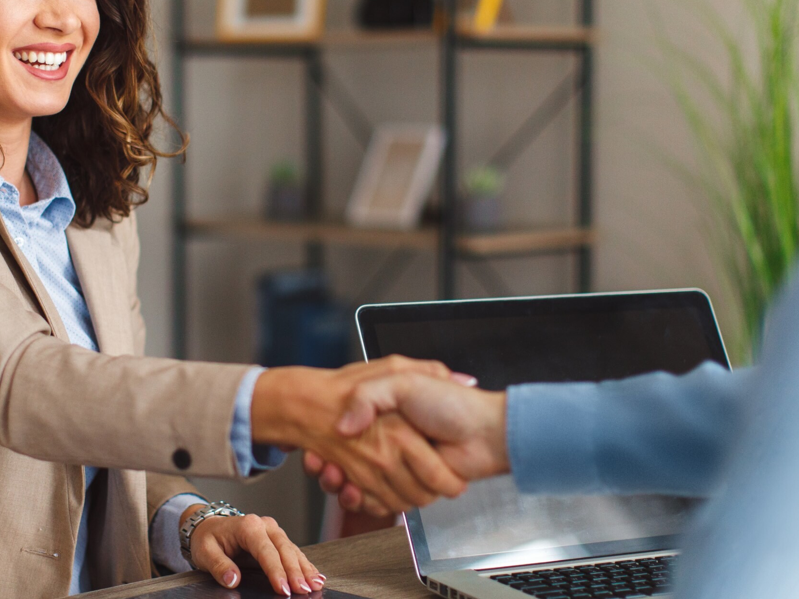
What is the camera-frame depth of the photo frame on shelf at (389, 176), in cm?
355.7
